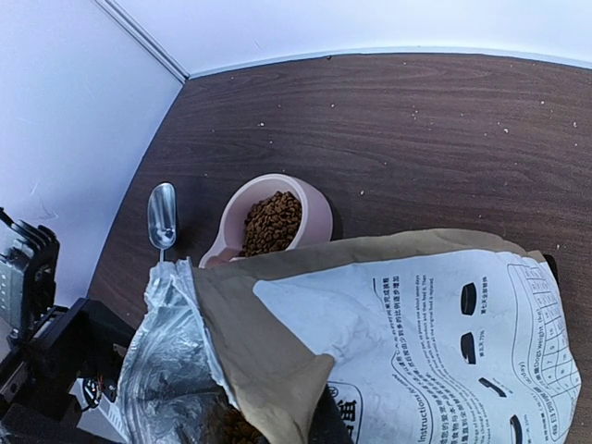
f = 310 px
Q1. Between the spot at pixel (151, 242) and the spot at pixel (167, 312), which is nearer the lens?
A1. the spot at pixel (167, 312)

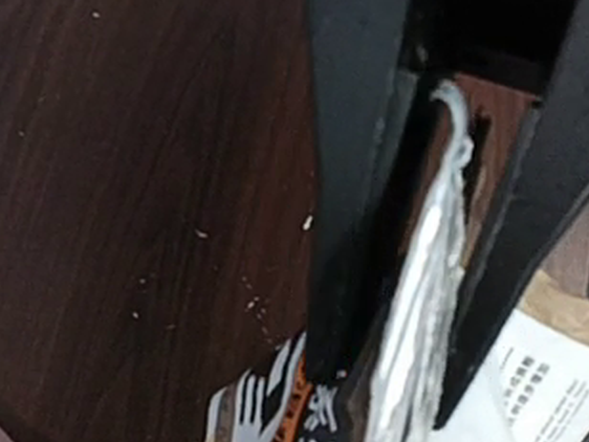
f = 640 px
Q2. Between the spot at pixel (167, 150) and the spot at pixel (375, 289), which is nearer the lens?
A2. the spot at pixel (375, 289)

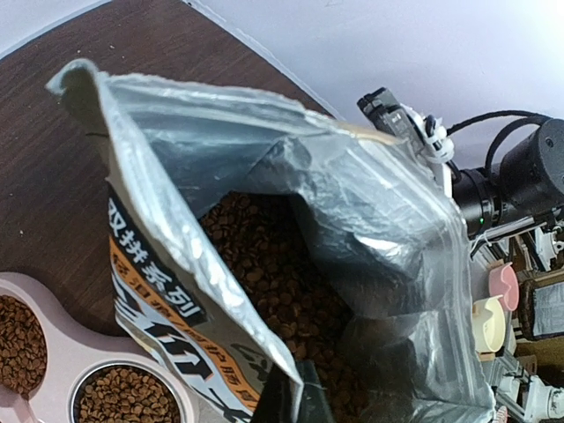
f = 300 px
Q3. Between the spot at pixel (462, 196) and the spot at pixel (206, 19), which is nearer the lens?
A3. the spot at pixel (462, 196)

